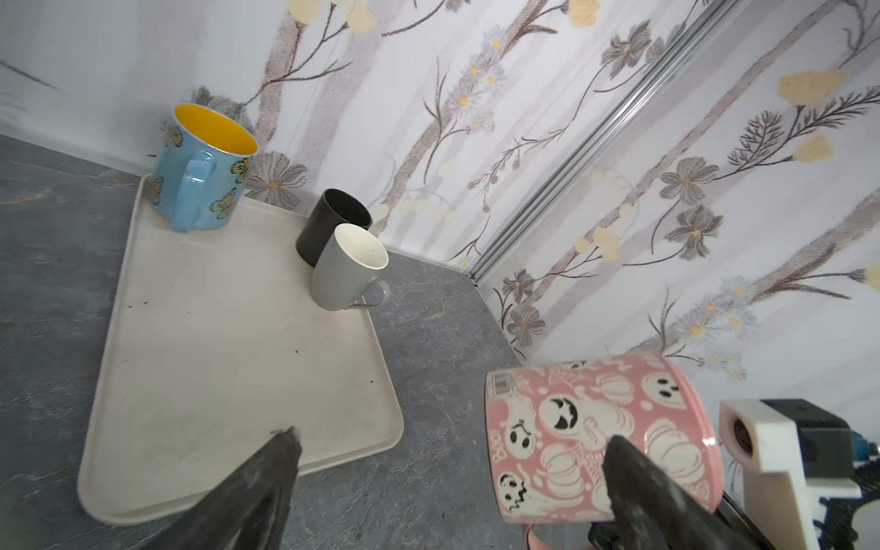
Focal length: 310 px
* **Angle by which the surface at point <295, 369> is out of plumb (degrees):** 90
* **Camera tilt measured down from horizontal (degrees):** 25
